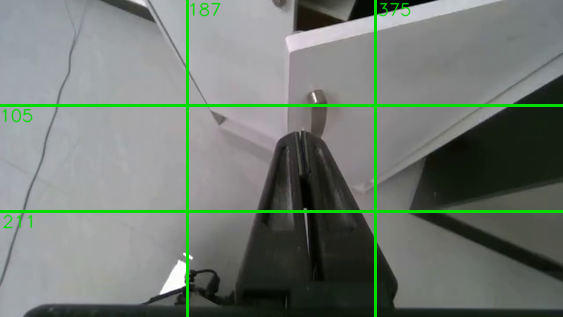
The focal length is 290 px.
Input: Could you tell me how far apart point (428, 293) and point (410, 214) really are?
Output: ~0.233 metres
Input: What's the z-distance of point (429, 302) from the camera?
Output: ~0.838 metres
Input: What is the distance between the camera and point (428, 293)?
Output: ~0.841 metres
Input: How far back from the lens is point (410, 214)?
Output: ~0.916 metres
